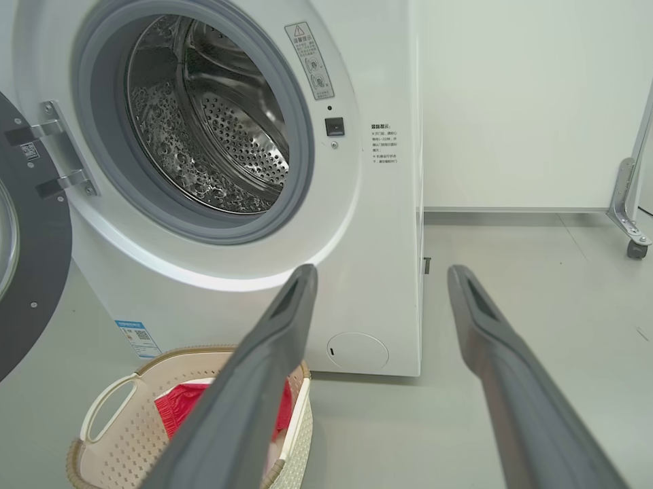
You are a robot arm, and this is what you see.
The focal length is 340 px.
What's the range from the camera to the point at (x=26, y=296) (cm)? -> ~46.8 cm
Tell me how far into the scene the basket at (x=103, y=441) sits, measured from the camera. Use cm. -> ~47.8 cm
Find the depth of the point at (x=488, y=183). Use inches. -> ~39.9 in
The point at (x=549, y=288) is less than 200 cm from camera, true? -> yes
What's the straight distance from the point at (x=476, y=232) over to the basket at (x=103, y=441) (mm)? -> ~1088 mm
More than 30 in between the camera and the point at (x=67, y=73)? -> no
